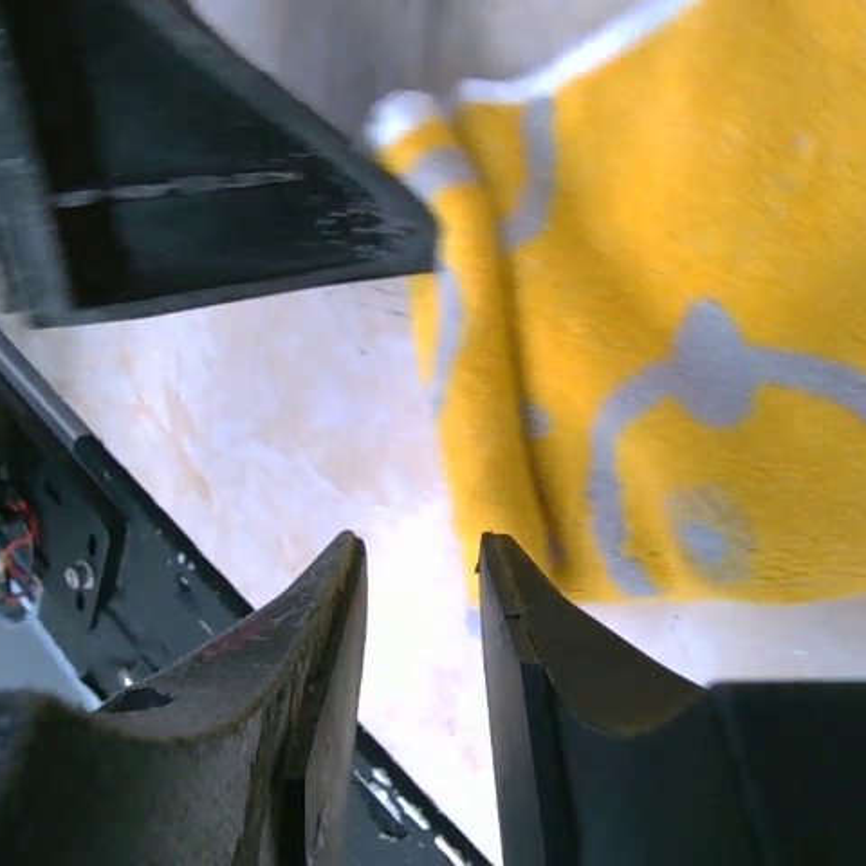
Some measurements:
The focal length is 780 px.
Query: How far into the scene is the yellow towel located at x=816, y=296, counting from the camera? (in millimetres)
Result: 144
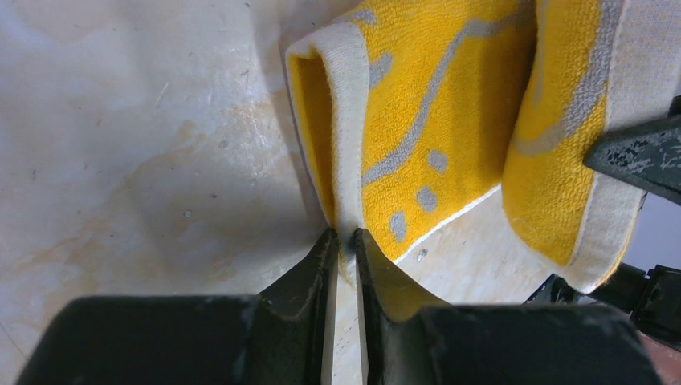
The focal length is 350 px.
Query: How far into the scene is the yellow towel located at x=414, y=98, counting from the camera? (in millimetres)
Result: 140
